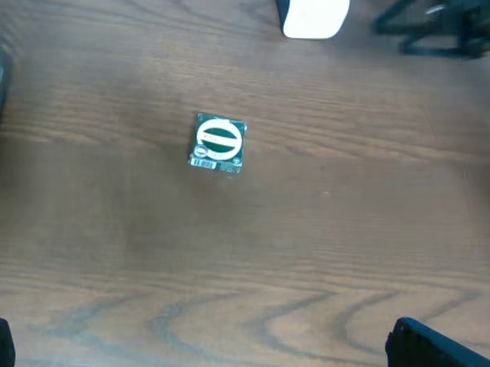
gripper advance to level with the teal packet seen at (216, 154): 383 millimeters
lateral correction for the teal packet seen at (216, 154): Right
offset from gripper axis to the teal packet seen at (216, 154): 24 millimeters to the right, then 83 millimeters down
